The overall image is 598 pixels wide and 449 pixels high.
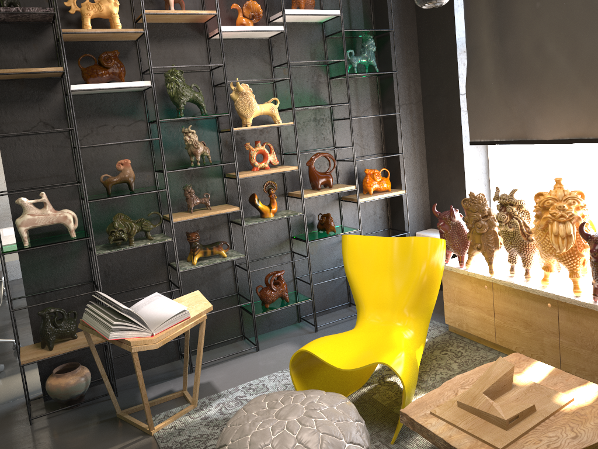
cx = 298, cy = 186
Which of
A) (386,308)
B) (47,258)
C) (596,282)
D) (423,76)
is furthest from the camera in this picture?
(423,76)

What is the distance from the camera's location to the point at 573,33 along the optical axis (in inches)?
127

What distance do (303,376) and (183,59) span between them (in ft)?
7.42

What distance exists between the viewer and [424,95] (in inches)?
175

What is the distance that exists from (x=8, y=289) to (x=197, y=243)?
1.19 metres

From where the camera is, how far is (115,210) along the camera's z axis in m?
3.49

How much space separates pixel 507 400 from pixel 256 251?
2188 millimetres

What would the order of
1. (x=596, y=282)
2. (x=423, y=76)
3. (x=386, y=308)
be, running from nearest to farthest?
1. (x=596, y=282)
2. (x=386, y=308)
3. (x=423, y=76)

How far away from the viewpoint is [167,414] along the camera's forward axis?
9.93ft

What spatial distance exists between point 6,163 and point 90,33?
3.12 feet

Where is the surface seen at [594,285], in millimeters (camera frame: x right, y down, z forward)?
(1534, 508, 2679)

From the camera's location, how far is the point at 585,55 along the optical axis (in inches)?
125

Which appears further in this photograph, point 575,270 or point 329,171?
point 329,171

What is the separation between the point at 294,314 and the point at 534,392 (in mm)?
2199

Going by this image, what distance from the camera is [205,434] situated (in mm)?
2792

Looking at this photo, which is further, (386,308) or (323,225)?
(323,225)

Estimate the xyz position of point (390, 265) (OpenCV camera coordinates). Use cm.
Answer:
(56, 47, 312)

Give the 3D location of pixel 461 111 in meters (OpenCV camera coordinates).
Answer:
(1.30, -0.60, 4.12)

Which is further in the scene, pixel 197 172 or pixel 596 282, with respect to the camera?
pixel 197 172

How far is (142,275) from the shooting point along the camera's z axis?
3604mm

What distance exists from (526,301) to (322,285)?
1701 millimetres

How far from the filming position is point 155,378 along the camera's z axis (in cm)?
352

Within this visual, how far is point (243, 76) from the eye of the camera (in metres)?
3.88
